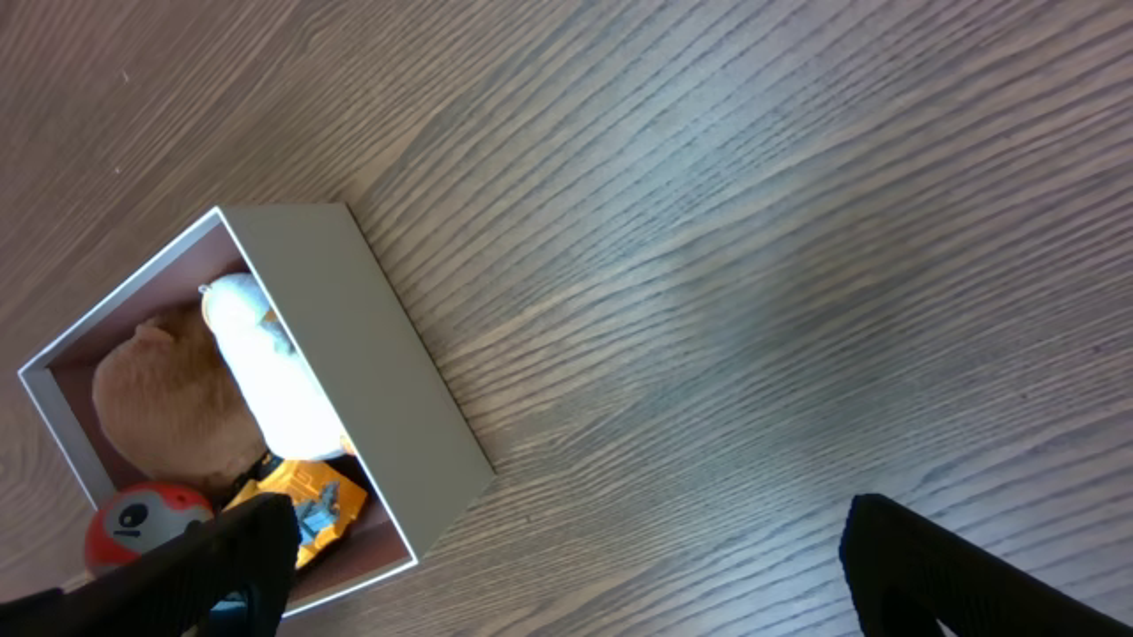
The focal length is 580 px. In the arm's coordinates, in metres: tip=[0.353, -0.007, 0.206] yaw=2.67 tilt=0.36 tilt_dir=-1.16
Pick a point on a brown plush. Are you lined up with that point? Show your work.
Brown plush: pixel (179, 423)
Going straight down, the gripper lands at: (680, 303)
Error right in the image ≈ -0.269 m
Error up in the image ≈ -0.072 m
Image right, in the arm's axes = (cos(yaw), sin(yaw)) = (cos(2.67), sin(2.67)) = (-0.891, 0.454)
Image up, in the arm's axes = (-sin(yaw), cos(yaw)) = (-0.454, -0.891)
Move = error right * image right + error up * image up = -0.269 * (-0.891, 0.454) + (-0.072) * (-0.454, -0.891) = (0.272, -0.058) m
Target = tip + move = (0.353, -0.007) + (0.272, -0.058) = (0.625, -0.065) m
Length of the move = sqrt(0.272^2 + (-0.058)^2) = 0.278 m
Lined up (within 0.02 m)? 0.278 >= 0.02, so no
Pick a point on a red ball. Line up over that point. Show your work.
Red ball: pixel (154, 510)
Going straight down, the gripper lands at: (680, 303)
Error right in the image ≈ -0.274 m
Error up in the image ≈ -0.117 m
Image right, in the arm's axes = (cos(yaw), sin(yaw)) = (cos(2.67), sin(2.67)) = (-0.891, 0.454)
Image up, in the arm's axes = (-sin(yaw), cos(yaw)) = (-0.454, -0.891)
Move = error right * image right + error up * image up = -0.274 * (-0.891, 0.454) + (-0.117) * (-0.454, -0.891) = (0.297, -0.020) m
Target = tip + move = (0.353, -0.007) + (0.297, -0.020) = (0.650, -0.027) m
Length of the move = sqrt(0.297^2 + (-0.020)^2) = 0.298 m
Already lined up (within 0.02 m)? 0.298 >= 0.02, so no
